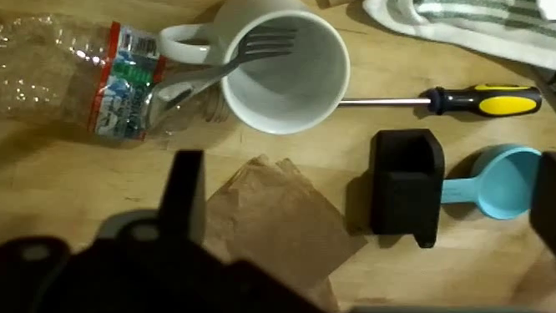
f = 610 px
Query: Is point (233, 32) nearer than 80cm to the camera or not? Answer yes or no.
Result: Yes
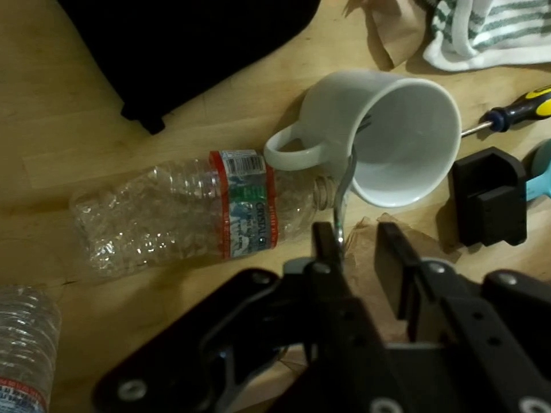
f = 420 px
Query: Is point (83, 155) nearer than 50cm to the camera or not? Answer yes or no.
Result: Yes
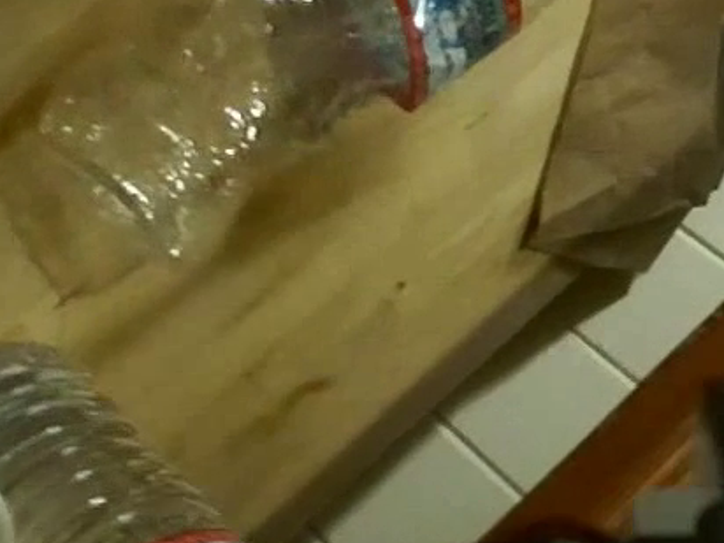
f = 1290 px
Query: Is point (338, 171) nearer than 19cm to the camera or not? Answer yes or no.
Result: No
